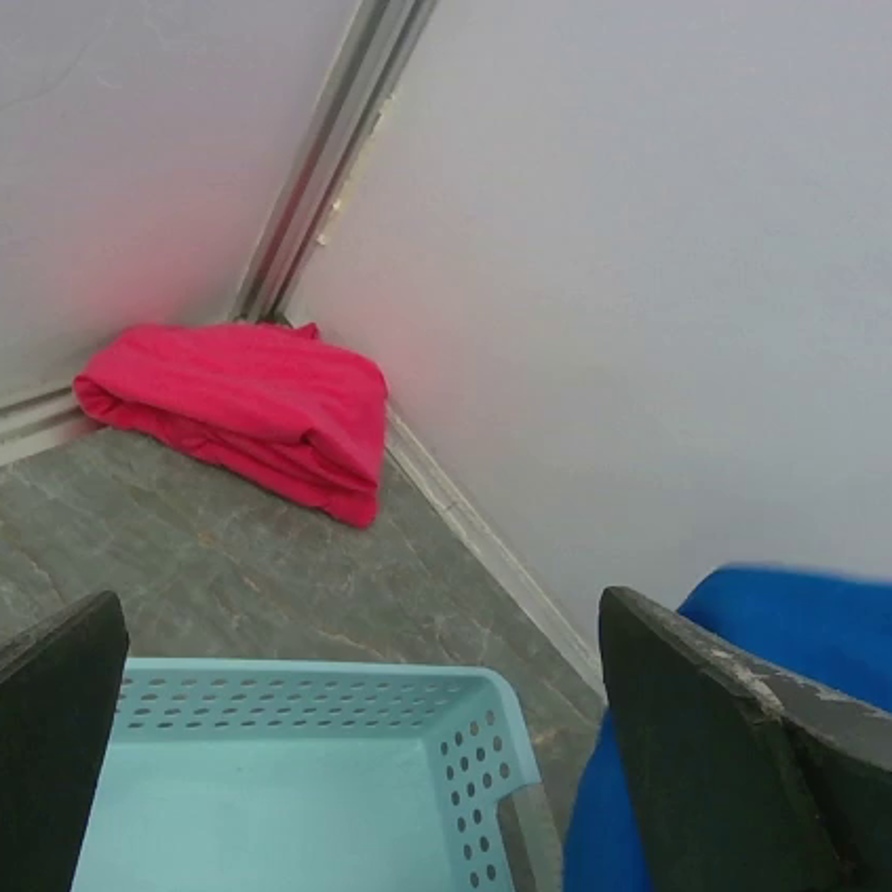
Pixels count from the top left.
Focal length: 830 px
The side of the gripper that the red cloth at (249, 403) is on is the left.
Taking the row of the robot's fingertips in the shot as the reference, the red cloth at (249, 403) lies above it.
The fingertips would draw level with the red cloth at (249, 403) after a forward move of 31.4 centimeters.
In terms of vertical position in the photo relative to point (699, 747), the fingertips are further up.
